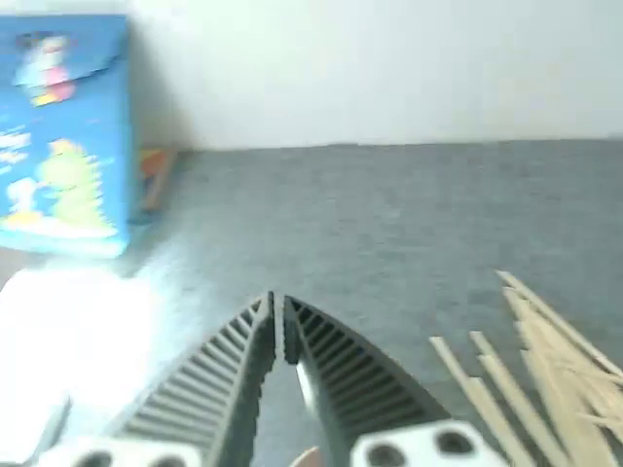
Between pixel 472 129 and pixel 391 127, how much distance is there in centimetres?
9.6

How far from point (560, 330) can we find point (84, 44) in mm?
547

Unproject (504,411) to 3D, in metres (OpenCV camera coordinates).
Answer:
(0.154, 0.139, 0.348)

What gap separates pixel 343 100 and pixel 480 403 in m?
0.357

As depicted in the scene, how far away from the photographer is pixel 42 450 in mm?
380

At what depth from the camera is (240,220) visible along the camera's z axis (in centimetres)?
51.9

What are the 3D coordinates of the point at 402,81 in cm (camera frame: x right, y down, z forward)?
(10.5, -17.4, 50.0)

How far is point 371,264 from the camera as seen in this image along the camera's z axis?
1.484 feet

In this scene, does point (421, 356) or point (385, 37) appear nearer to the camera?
point (421, 356)

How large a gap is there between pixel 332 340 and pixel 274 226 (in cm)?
39.8

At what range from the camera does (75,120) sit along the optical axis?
0.485m

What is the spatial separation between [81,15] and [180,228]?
0.254 m

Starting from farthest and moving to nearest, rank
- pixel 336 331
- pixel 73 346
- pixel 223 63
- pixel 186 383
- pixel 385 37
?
pixel 223 63 > pixel 385 37 > pixel 73 346 > pixel 336 331 > pixel 186 383

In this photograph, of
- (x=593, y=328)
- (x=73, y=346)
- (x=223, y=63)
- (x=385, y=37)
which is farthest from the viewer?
(x=223, y=63)

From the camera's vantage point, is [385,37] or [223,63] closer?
[385,37]

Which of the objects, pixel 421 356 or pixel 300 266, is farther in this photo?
pixel 300 266

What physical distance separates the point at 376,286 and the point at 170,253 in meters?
0.238

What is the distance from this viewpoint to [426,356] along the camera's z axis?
1.263ft

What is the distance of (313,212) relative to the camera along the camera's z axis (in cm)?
50.8

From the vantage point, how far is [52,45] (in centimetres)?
48.0

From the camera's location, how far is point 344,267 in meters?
0.455

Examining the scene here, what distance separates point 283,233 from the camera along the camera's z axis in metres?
0.496

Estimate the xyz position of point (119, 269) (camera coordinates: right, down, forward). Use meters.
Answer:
(-0.218, 0.040, 0.505)
